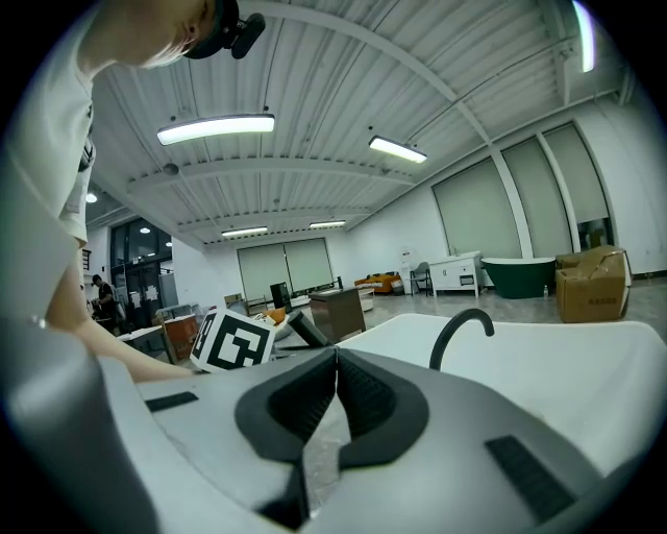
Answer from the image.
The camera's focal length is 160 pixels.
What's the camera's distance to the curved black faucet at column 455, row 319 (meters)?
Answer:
Approximately 0.27 meters.
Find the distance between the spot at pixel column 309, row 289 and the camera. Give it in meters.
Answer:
Its depth is about 5.56 meters.
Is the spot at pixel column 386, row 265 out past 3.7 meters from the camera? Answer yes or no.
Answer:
yes
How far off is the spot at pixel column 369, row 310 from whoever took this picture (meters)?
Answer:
3.46 meters or so.
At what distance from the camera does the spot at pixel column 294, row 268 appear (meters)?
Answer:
5.36 meters.
